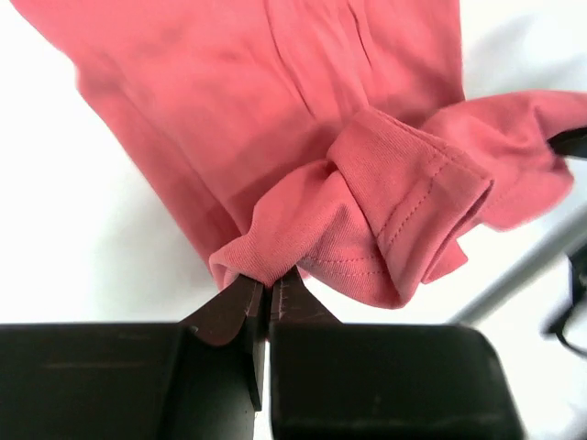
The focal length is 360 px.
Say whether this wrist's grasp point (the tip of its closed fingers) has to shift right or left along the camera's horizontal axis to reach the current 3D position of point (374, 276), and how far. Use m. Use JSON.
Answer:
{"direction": "right", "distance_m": 0.041}

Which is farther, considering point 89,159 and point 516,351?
point 516,351

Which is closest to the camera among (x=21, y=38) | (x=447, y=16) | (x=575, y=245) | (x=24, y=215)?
(x=21, y=38)

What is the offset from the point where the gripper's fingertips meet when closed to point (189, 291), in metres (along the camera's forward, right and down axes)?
(0.075, -0.055, 0.026)

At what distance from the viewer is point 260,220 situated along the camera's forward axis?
128mm

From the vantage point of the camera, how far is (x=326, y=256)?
0.138 meters

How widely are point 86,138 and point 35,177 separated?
30 millimetres

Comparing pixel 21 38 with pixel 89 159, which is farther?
pixel 89 159

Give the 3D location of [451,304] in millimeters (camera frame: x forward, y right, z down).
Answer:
(339, 156, 77)

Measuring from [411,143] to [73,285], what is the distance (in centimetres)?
18.6

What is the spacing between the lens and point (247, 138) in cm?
18.8

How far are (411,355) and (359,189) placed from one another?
0.115m

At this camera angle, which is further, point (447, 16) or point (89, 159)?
point (447, 16)

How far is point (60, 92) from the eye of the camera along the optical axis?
0.529 ft

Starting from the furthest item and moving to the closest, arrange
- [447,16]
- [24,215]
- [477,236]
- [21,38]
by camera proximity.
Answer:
[477,236], [447,16], [24,215], [21,38]

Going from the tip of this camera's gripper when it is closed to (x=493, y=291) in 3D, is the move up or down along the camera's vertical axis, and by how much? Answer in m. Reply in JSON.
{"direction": "down", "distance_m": 0.051}

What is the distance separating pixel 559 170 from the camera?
201mm

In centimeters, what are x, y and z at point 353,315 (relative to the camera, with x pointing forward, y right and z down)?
(28.2, 5.3, 7.2)

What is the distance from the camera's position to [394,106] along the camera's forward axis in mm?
220

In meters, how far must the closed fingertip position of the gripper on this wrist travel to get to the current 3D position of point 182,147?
0.078

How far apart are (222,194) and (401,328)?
0.166 meters

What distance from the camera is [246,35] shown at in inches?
6.90

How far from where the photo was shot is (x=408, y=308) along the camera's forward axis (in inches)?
12.18

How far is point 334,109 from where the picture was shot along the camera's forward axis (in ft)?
0.660

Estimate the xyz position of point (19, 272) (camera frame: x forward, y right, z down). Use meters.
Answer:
(0.182, -0.137, 0.025)

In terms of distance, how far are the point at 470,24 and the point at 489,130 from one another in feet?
0.325

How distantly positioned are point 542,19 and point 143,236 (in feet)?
1.006
